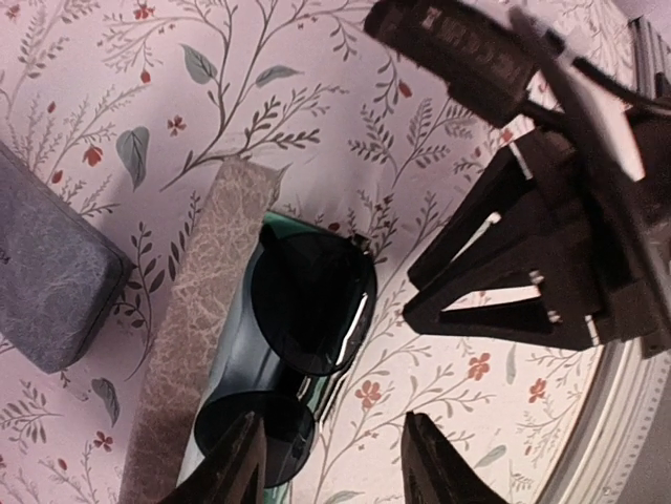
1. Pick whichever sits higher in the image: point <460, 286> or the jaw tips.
point <460, 286>
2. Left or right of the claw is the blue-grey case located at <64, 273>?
left
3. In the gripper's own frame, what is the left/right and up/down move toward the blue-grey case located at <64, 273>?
left: 11.4 cm, up: 2.5 cm
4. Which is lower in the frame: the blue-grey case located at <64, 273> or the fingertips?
the fingertips
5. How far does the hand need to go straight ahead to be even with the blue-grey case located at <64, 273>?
4.3 cm
